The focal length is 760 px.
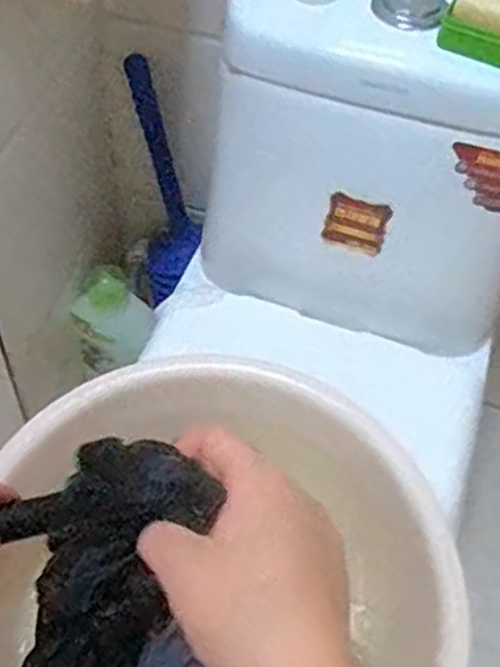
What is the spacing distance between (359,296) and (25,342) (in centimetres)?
45.5

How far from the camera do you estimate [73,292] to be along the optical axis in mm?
1093

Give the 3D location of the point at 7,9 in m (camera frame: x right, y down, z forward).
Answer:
(-0.225, -0.300, 0.672)

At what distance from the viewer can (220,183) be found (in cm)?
85.8

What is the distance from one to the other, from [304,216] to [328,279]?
0.298 feet

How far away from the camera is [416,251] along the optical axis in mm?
888

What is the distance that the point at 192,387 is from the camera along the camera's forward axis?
0.61m

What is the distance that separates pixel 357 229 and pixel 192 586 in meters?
0.50

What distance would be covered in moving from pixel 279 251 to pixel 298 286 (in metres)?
0.05

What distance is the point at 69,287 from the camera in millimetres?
1088

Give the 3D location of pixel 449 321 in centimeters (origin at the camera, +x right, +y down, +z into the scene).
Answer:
(23.3, -1.6, 90.0)

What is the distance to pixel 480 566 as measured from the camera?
1191mm

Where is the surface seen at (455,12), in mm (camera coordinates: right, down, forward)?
(173, -271, 622)

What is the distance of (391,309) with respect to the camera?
0.92 m

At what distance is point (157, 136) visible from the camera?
1.05 metres

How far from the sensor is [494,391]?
51.38 inches
